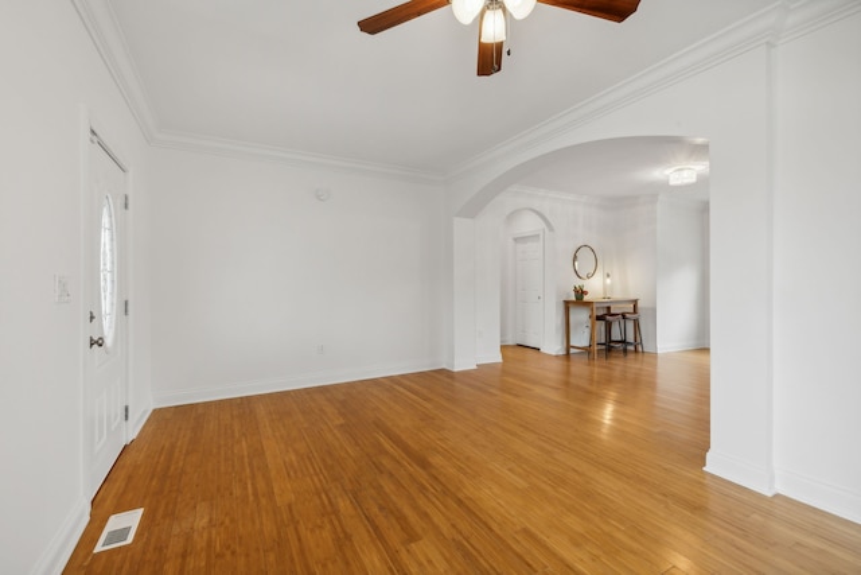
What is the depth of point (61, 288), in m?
1.727
